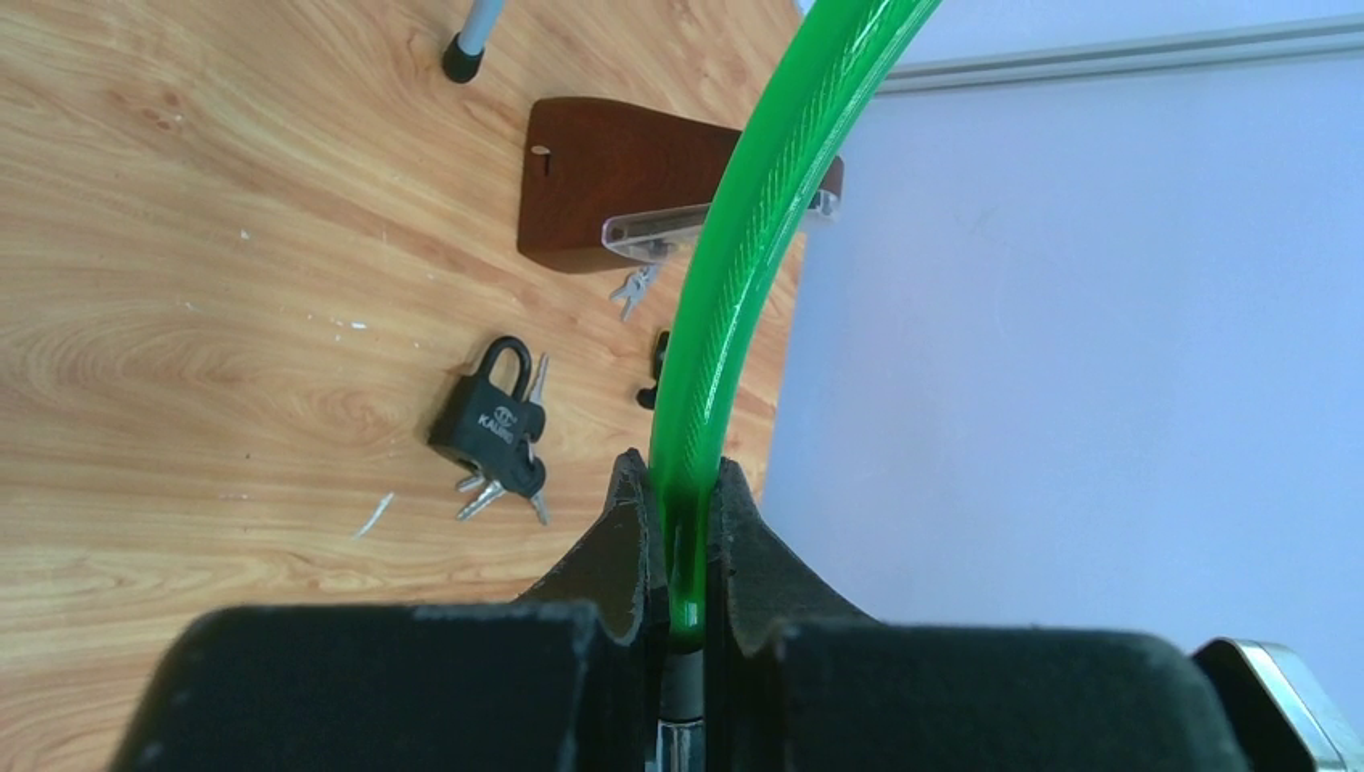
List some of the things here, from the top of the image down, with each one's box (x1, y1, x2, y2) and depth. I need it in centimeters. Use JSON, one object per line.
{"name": "metal rod", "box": [877, 14, 1364, 96], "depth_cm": 85.4}
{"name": "small black object", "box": [442, 34, 484, 84], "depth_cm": 38.6}
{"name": "brown wooden block", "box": [518, 98, 740, 273], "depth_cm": 43.5}
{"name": "clear plastic piece", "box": [602, 190, 840, 264], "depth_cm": 43.9}
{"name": "silver key", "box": [610, 264, 661, 320], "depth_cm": 57.9}
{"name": "black padlock", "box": [428, 336, 545, 479], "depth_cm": 41.7}

